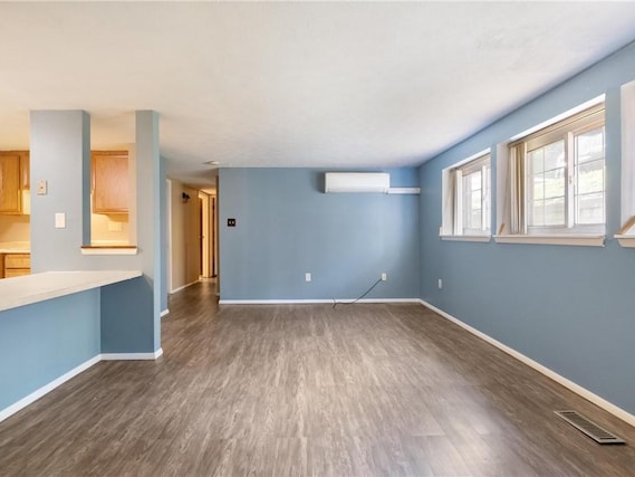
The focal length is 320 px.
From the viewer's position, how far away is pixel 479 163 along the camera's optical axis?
12.1 feet

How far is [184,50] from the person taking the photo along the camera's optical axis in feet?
5.93

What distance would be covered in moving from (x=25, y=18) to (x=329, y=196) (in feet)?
12.8

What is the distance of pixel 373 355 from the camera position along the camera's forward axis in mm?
2886

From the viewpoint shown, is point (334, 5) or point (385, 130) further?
point (385, 130)

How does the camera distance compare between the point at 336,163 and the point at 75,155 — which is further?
the point at 336,163

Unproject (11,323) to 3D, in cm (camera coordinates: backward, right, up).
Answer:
(-198, -193, -53)

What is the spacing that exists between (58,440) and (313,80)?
260cm

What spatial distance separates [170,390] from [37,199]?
2024 mm

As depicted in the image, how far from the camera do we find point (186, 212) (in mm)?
6879

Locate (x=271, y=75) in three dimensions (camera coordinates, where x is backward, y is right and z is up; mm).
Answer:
(-2109, -305, 1084)

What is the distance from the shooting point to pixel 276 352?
2966 mm

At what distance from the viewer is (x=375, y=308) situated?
4710mm

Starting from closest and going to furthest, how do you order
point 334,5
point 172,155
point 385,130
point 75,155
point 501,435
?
point 334,5
point 501,435
point 75,155
point 385,130
point 172,155

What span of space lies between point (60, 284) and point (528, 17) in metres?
3.03

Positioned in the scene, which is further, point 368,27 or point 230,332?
point 230,332

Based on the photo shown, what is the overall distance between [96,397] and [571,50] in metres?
3.69

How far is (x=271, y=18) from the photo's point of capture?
5.10 ft

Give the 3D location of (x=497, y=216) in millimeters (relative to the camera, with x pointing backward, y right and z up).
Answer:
(-3110, 1745, 217)

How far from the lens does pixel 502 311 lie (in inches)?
117

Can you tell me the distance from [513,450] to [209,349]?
2493 mm

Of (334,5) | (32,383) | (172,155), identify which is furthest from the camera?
(172,155)

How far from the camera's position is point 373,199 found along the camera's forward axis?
5.11m
